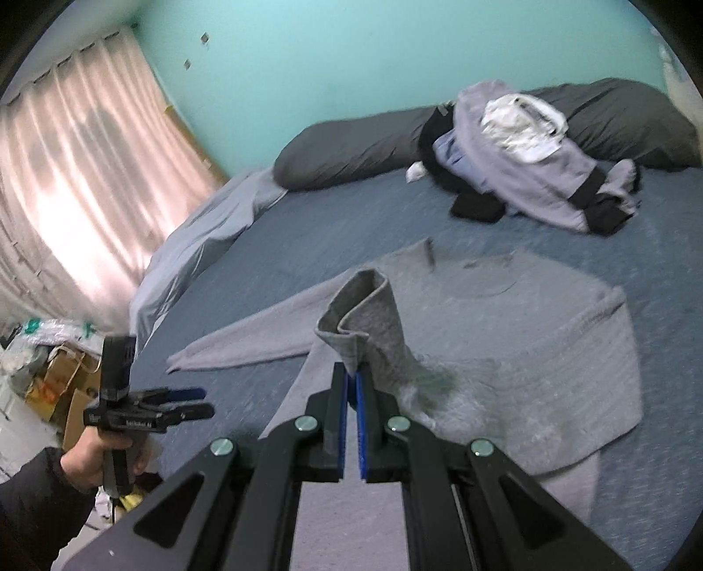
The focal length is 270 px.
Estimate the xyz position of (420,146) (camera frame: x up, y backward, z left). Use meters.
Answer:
(0.419, -0.620, -0.190)

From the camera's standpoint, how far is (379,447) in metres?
0.079

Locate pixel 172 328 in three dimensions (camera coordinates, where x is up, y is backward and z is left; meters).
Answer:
(-0.084, -0.753, 0.585)

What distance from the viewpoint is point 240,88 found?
1.055 m

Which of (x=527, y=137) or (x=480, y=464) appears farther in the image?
(x=527, y=137)

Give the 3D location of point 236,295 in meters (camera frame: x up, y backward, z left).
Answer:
(0.020, -0.723, 0.321)

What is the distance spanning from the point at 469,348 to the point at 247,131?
1.619 meters

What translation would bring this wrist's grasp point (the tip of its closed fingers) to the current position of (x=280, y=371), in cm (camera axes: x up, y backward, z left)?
(-8.5, -33.0, 12.3)

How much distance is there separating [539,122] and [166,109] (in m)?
2.065

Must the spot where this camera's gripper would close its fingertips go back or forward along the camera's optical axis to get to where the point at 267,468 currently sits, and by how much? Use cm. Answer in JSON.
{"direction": "back", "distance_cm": 6.5}

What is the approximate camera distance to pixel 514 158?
44.4 centimetres

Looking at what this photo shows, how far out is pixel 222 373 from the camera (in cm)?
52.6

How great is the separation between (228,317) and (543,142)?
87.5 cm

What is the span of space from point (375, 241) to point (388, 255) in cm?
12.0

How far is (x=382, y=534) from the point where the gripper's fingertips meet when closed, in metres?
0.232

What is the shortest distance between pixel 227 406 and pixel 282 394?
136 mm

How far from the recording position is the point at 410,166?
2.759ft

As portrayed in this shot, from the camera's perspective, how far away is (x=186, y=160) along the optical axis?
4.539 ft

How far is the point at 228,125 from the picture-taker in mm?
1281

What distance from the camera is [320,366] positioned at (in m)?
0.425

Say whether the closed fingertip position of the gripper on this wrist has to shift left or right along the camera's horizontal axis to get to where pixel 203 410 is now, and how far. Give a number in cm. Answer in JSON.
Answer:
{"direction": "left", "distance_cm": 17.3}

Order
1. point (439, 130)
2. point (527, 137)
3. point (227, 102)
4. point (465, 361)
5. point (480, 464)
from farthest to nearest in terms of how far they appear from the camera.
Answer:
point (227, 102) > point (439, 130) > point (527, 137) > point (465, 361) > point (480, 464)

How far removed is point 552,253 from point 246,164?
66.68 inches

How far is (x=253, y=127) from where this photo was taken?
1.242m

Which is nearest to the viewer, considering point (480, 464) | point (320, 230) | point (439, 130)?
point (480, 464)

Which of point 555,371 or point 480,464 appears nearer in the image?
point 480,464

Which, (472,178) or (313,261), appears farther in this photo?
(313,261)
